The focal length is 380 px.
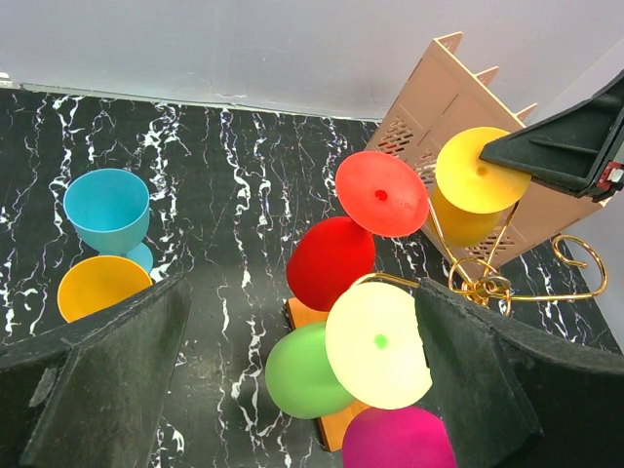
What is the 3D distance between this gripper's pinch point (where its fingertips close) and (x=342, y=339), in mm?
88

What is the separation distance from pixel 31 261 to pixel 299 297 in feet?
1.24

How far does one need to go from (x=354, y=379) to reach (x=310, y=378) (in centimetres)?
8.4

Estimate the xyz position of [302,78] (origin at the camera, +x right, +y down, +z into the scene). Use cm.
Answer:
(-0.4, -31.0, 74.6)

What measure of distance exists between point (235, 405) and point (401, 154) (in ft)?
1.62

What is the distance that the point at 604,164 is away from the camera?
0.26 meters

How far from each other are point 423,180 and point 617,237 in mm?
454

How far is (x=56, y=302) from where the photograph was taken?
1.622ft

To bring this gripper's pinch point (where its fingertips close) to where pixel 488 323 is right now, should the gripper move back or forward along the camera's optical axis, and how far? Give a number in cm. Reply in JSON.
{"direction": "back", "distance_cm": 5.5}

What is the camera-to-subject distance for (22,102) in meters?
0.62

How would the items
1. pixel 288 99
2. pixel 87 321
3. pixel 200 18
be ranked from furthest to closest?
pixel 288 99 > pixel 200 18 > pixel 87 321

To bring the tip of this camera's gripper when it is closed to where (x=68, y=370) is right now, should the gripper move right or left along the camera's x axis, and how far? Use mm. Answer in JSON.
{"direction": "left", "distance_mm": 44}

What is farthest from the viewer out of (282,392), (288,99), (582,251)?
(582,251)

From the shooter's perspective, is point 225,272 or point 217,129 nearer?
point 225,272

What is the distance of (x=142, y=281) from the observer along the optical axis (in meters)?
0.40

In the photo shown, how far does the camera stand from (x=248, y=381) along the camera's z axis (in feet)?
1.70

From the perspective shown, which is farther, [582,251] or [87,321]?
[582,251]

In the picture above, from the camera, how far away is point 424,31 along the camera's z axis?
702mm

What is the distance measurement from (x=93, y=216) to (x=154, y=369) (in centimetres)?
39.3

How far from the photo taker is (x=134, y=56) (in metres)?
0.65

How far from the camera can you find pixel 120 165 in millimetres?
616

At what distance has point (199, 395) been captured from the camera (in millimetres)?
492

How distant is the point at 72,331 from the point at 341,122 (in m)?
0.78

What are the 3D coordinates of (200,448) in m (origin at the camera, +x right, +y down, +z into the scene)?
(-0.128, 0.261, 0.465)

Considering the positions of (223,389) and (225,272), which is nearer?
(223,389)

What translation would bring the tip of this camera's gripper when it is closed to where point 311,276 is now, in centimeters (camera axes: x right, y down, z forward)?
(0.8, 2.0, 22.8)

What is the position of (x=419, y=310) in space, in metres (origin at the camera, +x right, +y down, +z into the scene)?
(0.043, 0.027, 0.141)
